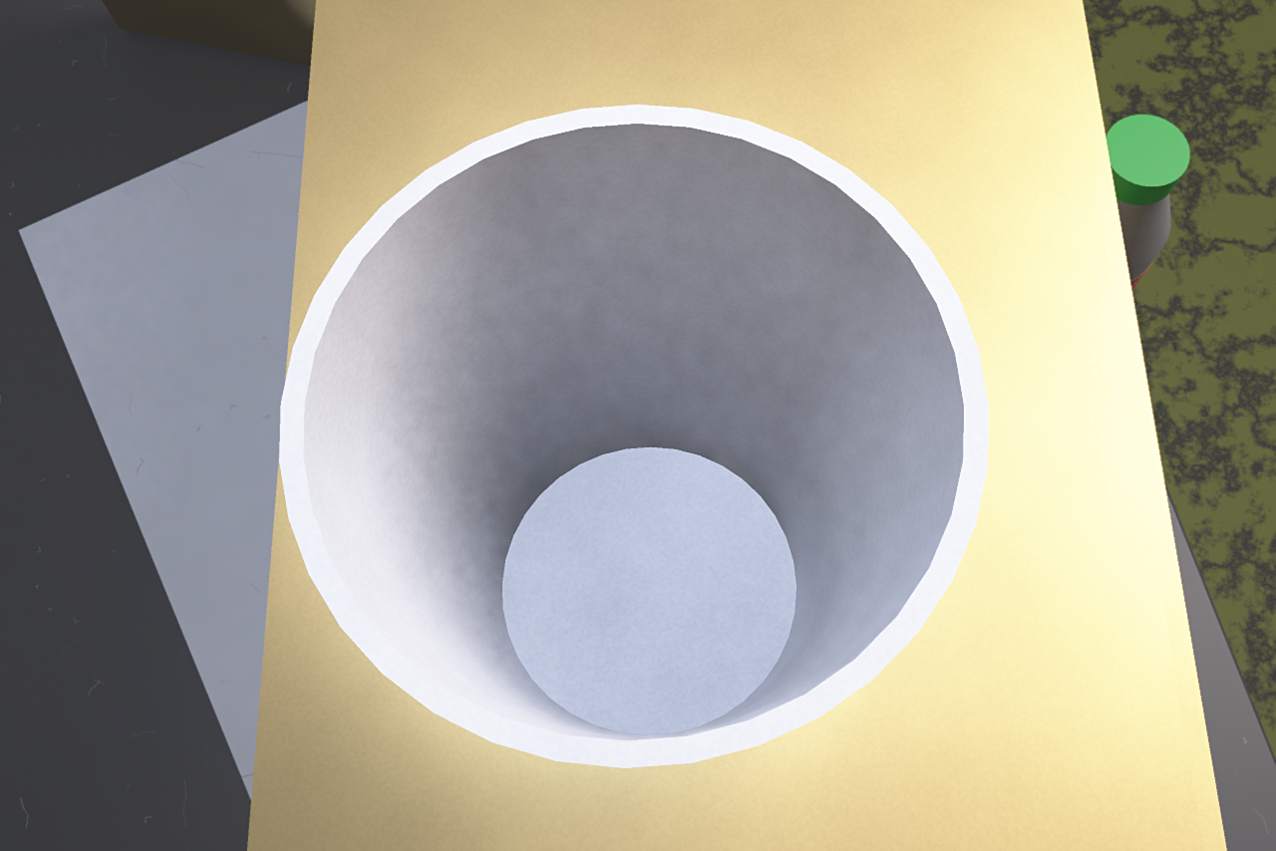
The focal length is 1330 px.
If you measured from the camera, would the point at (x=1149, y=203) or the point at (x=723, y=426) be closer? point at (x=723, y=426)
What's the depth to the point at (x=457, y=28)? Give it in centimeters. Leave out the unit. 30.5
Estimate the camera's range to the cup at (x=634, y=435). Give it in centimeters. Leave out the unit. 25.8
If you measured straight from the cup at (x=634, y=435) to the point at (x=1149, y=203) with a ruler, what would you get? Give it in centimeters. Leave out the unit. 30.2
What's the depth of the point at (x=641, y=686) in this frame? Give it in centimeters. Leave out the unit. 24.6
